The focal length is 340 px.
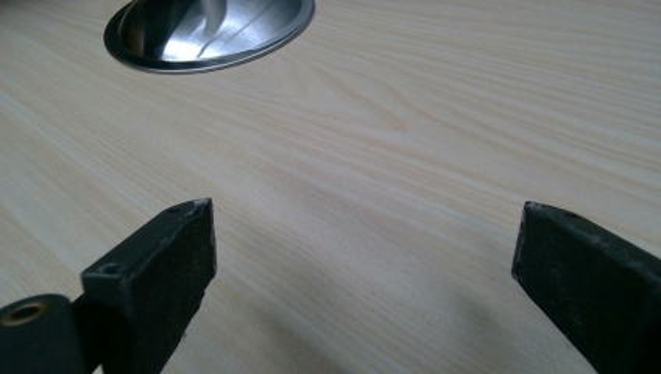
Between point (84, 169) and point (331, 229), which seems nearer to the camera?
point (331, 229)

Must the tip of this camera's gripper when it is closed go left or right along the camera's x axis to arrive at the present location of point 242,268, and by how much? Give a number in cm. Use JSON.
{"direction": "left", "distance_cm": 4.1}

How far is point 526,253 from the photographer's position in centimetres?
8.4

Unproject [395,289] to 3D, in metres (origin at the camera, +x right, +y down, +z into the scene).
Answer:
(0.022, 0.035, 0.116)

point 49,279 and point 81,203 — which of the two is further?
point 81,203

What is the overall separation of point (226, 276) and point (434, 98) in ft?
0.430

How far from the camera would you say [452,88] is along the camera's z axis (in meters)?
0.179

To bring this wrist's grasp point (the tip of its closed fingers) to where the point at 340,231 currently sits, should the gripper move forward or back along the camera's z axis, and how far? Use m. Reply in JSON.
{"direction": "forward", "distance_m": 0.019}

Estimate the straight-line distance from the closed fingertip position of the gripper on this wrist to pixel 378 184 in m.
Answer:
0.034

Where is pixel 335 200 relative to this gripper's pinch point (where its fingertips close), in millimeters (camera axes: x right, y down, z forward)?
(-6, -1, 28)

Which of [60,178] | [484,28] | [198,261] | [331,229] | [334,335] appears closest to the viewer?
[198,261]

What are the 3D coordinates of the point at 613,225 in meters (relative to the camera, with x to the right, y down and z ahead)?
(0.106, 0.014, 0.126)

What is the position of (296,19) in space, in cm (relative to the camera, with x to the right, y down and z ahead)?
(-2.2, -11.3, 22.9)

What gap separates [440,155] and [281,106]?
84 mm

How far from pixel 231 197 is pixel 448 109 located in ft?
0.369

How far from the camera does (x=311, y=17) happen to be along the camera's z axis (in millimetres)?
235

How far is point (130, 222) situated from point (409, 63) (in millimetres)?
164

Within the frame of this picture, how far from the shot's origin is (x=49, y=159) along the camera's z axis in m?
0.164

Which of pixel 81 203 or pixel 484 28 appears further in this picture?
pixel 484 28

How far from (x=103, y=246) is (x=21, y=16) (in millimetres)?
255

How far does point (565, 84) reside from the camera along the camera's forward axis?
17.5cm

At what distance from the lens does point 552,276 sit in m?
0.076

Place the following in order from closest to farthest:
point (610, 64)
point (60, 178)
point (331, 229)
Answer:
point (331, 229), point (60, 178), point (610, 64)

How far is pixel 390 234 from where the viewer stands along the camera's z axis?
12.9cm

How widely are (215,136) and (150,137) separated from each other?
0.111ft

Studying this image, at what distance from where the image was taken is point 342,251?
0.126 metres

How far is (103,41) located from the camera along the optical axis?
23.2 cm
